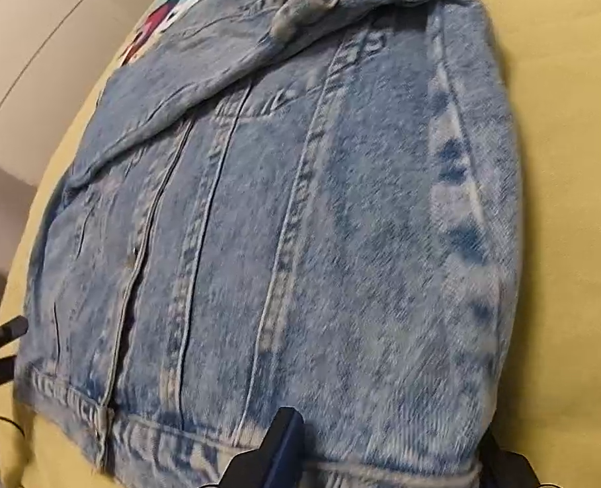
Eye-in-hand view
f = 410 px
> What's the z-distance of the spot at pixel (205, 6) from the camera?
around 342 mm
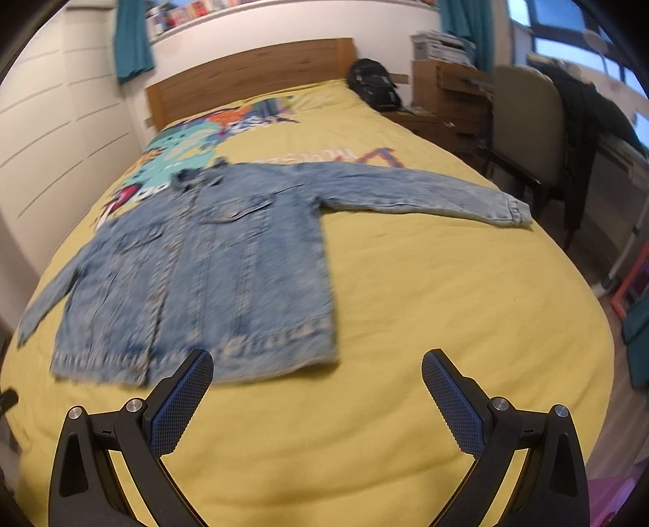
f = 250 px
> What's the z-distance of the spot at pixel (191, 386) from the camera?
around 79 mm
